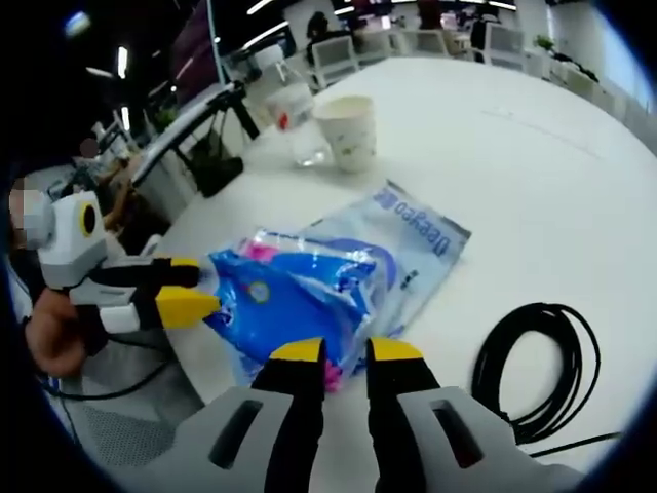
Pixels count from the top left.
distance from camera to the point at column 361, row 349: 0.129 m.
the point at column 235, row 303 depth from viewpoint: 0.148 m.
distance camera to the tissue pack @ column 410, row 242: 0.167 m.
the blue bag @ column 298, row 298 / the point at column 403, row 187 distance: 0.157 m.
depth at the blue bag @ column 298, row 298: 0.138 m.
the point at column 403, row 187 compared to the point at column 373, row 316, nearer: The point at column 373, row 316.
